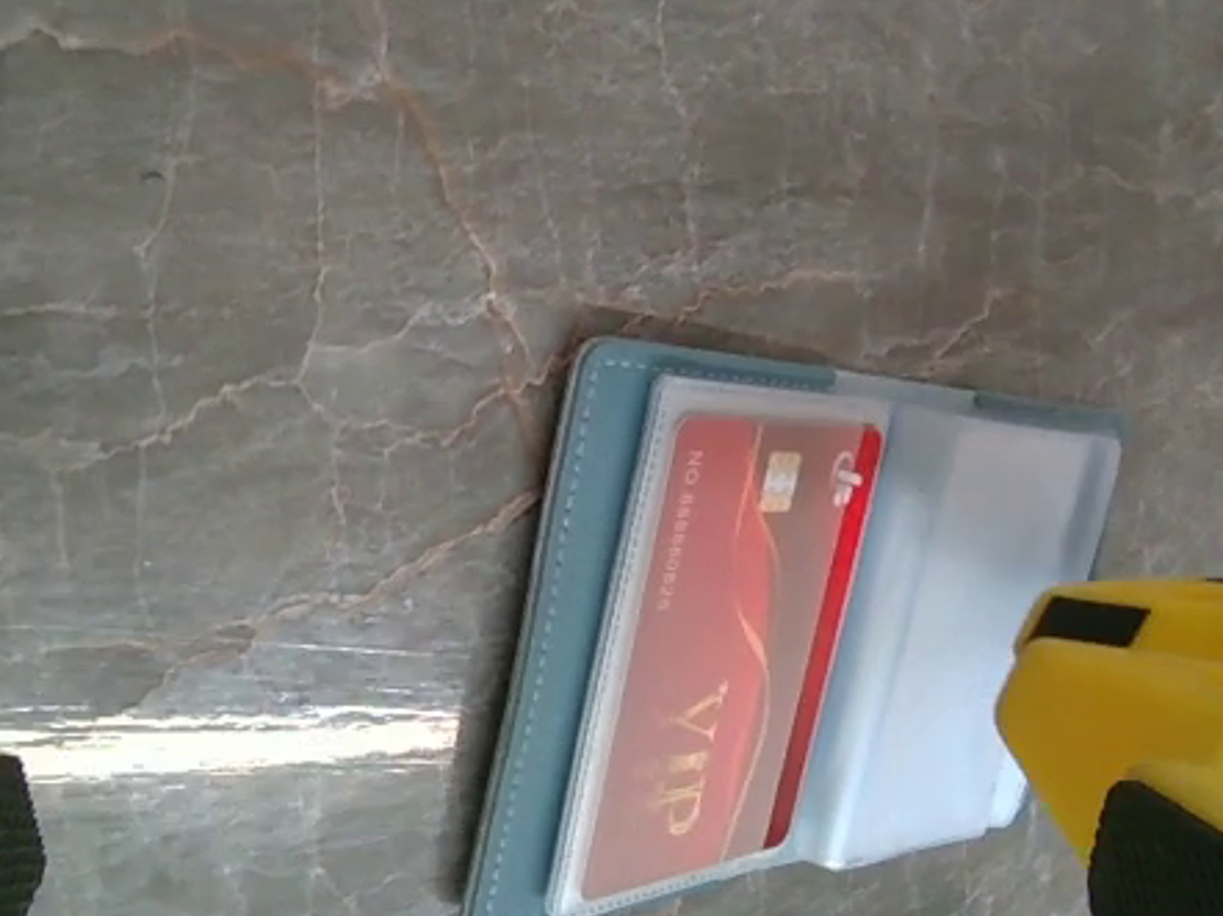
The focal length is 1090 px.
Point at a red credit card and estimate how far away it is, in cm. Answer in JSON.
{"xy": [751, 554], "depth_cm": 19.0}
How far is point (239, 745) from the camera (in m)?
0.160
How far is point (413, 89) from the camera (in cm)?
15.0
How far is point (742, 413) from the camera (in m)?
0.182
